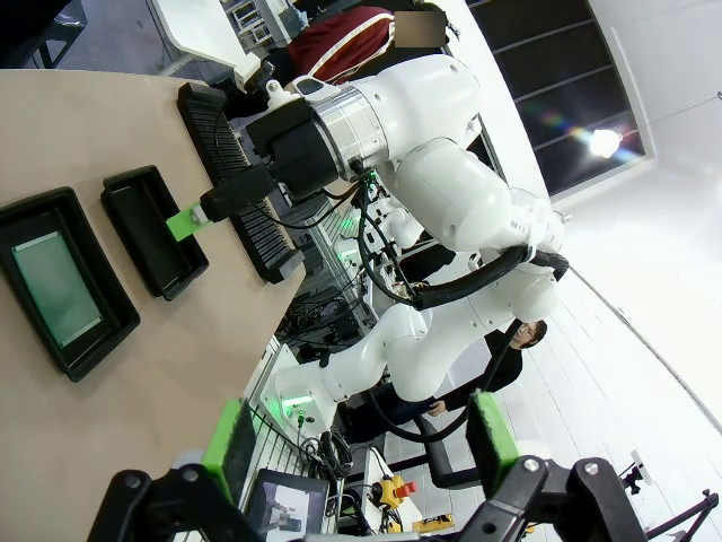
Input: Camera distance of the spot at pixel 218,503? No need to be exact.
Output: 87mm
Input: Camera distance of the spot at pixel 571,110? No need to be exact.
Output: 3839mm
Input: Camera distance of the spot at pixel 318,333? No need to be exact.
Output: 2160mm
